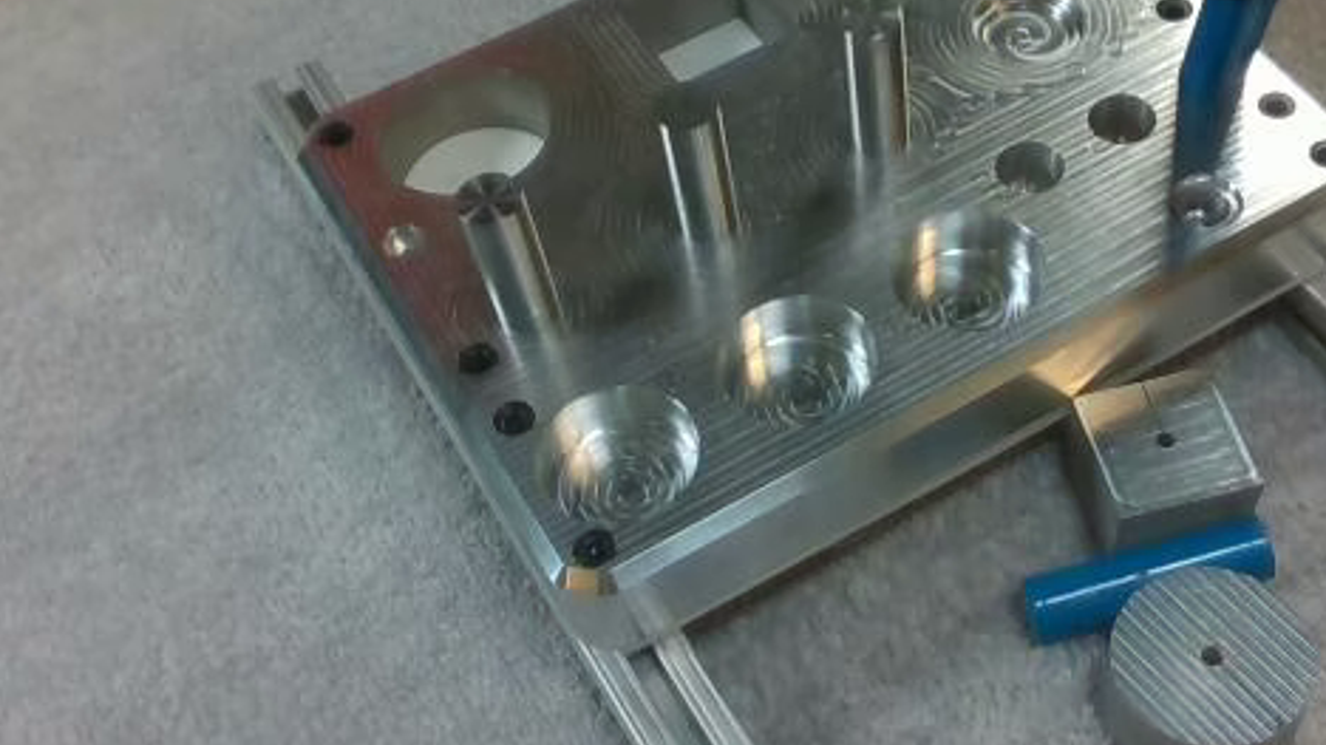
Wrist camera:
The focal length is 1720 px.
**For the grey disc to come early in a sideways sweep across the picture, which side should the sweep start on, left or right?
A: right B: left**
A: right

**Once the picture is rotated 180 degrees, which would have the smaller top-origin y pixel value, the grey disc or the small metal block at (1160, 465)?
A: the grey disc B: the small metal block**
A: the grey disc

